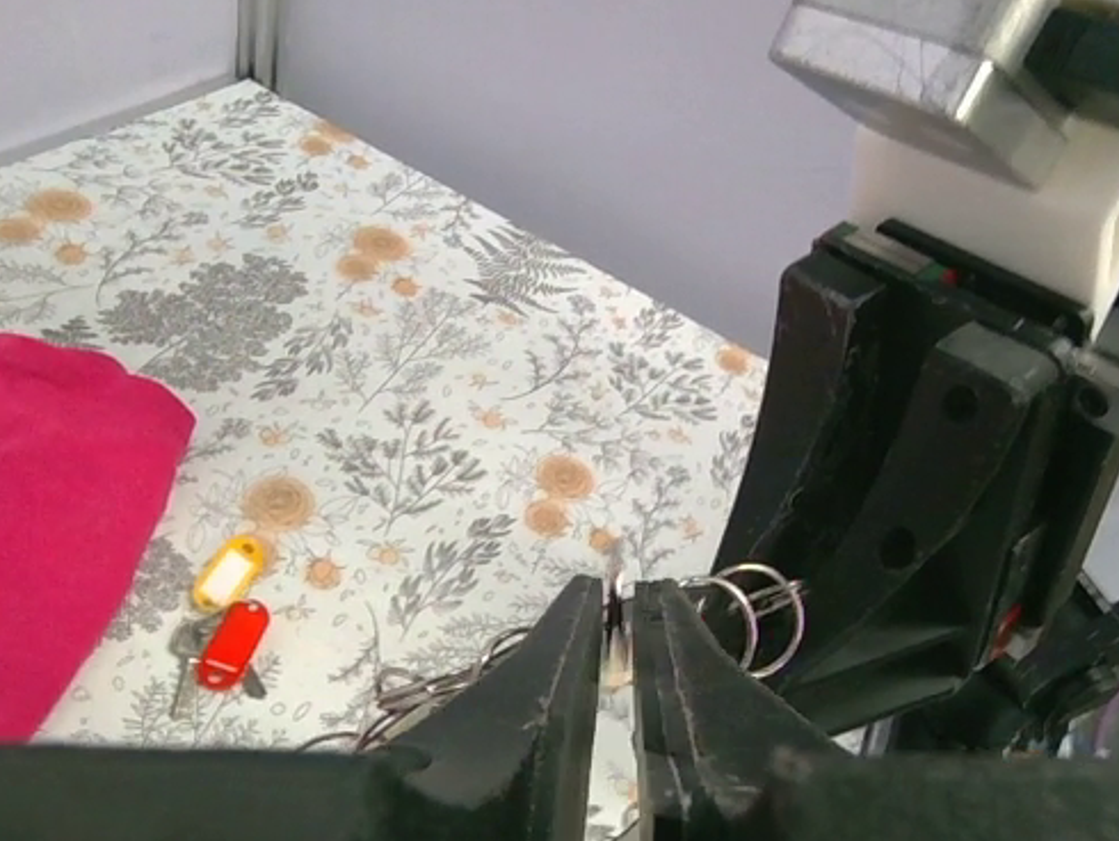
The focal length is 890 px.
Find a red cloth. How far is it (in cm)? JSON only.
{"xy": [37, 451], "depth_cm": 44.7}
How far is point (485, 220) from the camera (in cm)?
77.5
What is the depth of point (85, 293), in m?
0.57
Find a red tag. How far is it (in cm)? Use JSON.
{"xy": [229, 652], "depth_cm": 43.5}
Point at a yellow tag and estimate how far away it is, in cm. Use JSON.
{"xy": [240, 561], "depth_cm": 47.2}
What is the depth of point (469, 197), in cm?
84.2
